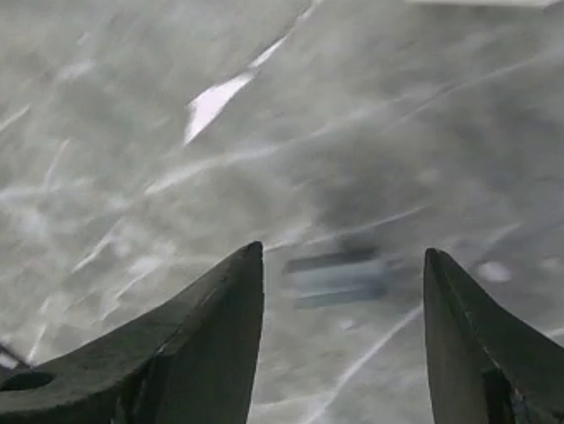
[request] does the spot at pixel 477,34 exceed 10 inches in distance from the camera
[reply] no
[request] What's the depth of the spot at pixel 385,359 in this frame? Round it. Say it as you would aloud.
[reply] eight inches
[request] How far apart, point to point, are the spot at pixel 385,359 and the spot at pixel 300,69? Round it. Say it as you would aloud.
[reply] four inches
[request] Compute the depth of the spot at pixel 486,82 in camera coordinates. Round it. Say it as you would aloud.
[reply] six inches
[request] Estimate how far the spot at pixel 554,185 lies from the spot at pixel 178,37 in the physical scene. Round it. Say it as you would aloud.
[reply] four inches
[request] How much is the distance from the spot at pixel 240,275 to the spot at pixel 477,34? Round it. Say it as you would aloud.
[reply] three inches
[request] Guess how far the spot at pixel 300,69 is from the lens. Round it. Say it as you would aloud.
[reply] six inches
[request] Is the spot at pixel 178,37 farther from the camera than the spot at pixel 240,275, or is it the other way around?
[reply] the spot at pixel 178,37
